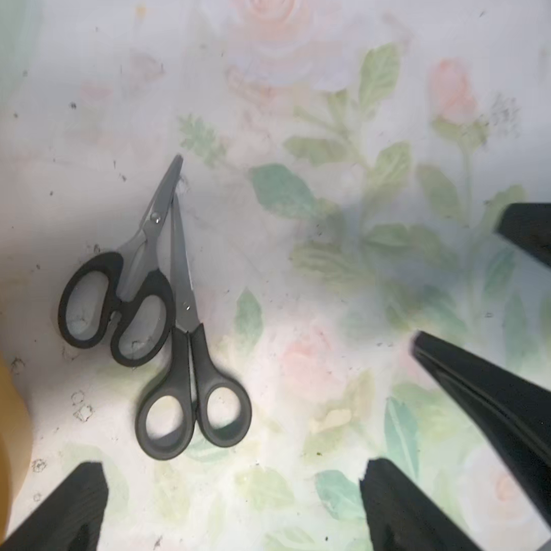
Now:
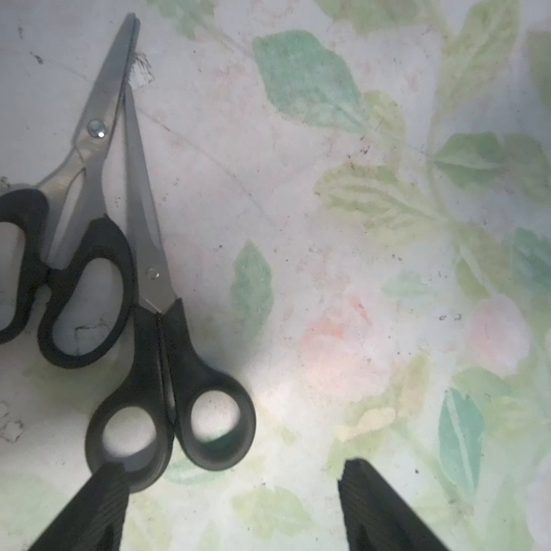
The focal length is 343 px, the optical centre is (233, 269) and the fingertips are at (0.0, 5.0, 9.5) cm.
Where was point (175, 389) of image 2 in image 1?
[196, 387]
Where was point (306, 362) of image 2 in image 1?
[286, 372]
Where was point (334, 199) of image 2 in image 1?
[301, 263]
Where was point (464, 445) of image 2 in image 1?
[404, 442]
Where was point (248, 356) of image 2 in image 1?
[246, 366]
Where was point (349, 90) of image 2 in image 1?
[308, 197]
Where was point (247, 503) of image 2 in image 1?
[245, 479]
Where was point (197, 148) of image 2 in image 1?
[215, 229]
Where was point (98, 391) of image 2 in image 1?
[145, 386]
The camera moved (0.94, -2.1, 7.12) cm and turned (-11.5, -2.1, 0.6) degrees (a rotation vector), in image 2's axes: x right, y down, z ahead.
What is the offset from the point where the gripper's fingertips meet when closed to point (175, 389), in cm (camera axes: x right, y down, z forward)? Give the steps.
Match in image 1: (196, 387)
Lens distortion: small
With the camera's turn undone = (196, 387) rotated by (11.5, 2.1, -0.6) degrees = (211, 314)
Parallax in y = 314 - 389 = -75 px
Pixels from centre = 314 - 269 = 45 px
Depth = (focal length · move down - pixels from centre · move ahead) / parallax = (343 · (-2.1) - 45 · 7.12) / (-75) = (-720.3 - 320.4) / (-75) = -1040.7 / (-75) = 13.9 cm
Right of the camera ≈ -2.3 cm
Down from the camera ≈ 4.5 cm
From the fingertips = (right, down, depth) - fingertips = (-2.3, 4.5, 13.9) - (0.0, 5.0, 9.5) = (-2.3, -0.5, 4.4) cm
Between the fingers? no
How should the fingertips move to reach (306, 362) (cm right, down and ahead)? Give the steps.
Match in image 1: (286, 372)
Lens distortion: small
With the camera's turn undone = (286, 372) rotated by (11.5, 2.1, -0.6) degrees = (297, 300)
Parallax in y = 300 - 362 = -62 px
Pixels from centre = 300 - 269 = 31 px
Depth = (focal length · move down - pixels from centre · move ahead) / parallax = (343 · (-2.1) - 31 · 7.12) / (-62) = (-720.3 - 220.72) / (-62) = -941.02 / (-62) = 15.2 cm
Right of the camera ≈ 3.2 cm
Down from the camera ≈ 3.9 cm
From the fingertips = (right, down, depth) - fingertips = (3.2, 3.9, 15.2) - (0.0, 5.0, 9.5) = (3.2, -1.1, 5.7) cm
Between the fingers? no
